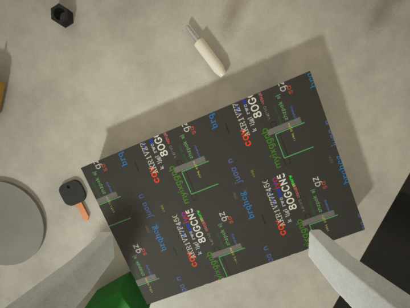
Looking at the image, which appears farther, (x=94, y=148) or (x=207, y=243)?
(x=94, y=148)

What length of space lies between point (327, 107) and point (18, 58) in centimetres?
31.0

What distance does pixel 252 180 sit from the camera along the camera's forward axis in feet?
0.672

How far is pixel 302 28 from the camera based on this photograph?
0.211 m

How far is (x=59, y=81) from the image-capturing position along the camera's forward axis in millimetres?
228

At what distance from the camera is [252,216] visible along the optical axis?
209mm

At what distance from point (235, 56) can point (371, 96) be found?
0.135 m

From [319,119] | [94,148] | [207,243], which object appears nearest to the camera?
[319,119]

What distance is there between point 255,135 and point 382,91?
13.3 centimetres

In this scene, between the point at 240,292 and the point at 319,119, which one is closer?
the point at 319,119

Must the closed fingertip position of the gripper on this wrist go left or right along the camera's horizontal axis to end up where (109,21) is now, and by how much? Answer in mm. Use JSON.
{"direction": "left", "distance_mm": 95}

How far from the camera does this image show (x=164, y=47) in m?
0.219

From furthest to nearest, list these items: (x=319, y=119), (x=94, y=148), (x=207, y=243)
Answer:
(x=94, y=148) > (x=207, y=243) > (x=319, y=119)

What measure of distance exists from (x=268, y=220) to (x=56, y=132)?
23.1 centimetres

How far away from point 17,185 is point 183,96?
205 millimetres

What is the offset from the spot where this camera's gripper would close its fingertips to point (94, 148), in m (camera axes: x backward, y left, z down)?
(-0.110, 0.118, -0.056)

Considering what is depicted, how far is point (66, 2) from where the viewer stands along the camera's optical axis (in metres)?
0.218

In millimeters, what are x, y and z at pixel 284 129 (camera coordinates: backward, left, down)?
(-197, -70, -21)

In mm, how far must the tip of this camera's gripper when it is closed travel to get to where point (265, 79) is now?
163

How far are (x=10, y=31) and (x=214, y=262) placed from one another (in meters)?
0.303

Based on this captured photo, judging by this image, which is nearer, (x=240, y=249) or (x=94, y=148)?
(x=240, y=249)

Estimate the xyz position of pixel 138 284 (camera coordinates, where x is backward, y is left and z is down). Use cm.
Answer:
(-22.5, 6.6, 12.9)

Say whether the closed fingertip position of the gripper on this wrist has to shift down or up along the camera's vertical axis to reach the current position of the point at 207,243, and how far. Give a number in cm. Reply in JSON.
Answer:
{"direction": "down", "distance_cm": 3.4}

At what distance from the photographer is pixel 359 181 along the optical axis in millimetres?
227

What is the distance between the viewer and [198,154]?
20.4 cm

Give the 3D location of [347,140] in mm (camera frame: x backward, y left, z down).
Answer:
(-222, -140, -14)

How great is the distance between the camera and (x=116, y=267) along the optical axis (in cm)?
25.4
